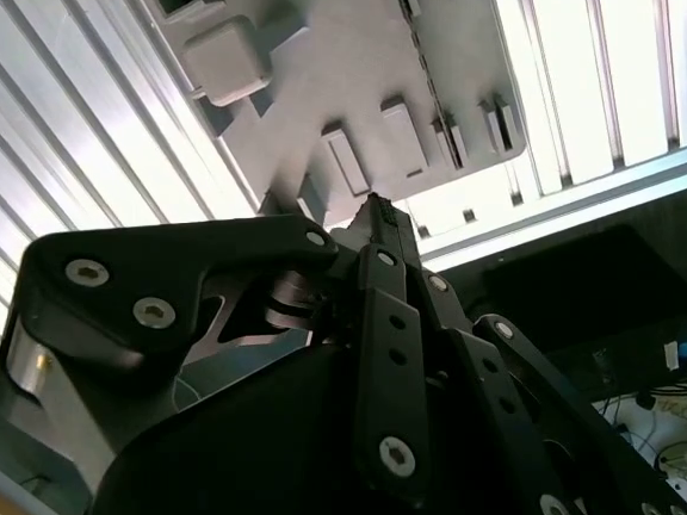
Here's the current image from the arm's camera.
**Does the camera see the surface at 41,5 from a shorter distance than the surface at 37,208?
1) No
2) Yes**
2) Yes

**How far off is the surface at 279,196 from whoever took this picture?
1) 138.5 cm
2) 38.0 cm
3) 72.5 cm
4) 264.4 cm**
2) 38.0 cm

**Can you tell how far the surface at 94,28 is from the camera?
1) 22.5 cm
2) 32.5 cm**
2) 32.5 cm

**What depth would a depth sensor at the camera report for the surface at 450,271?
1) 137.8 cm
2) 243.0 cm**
1) 137.8 cm

